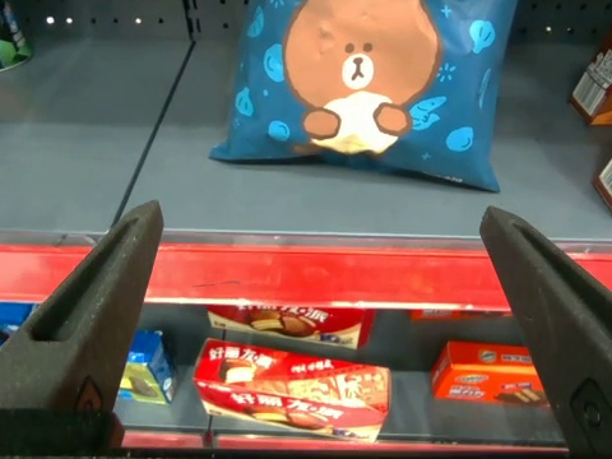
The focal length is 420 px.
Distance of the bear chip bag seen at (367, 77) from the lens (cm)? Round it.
Around 25 cm
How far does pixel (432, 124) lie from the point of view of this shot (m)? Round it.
Around 0.26 m
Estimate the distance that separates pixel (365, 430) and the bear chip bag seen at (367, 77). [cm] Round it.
Around 49 cm
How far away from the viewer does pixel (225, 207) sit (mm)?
Around 295 mm
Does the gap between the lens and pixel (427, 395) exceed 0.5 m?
Yes
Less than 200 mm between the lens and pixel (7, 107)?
No
